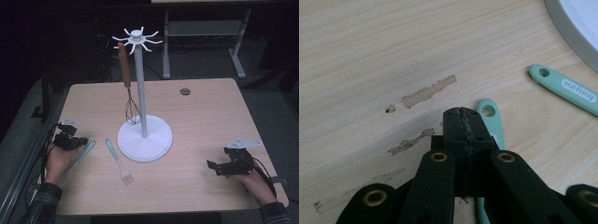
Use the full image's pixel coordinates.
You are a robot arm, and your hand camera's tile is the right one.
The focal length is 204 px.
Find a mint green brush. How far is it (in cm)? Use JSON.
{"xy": [581, 96], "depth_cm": 13.0}
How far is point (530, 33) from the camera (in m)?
0.153
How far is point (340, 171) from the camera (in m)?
0.110
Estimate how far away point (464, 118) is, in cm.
9.1
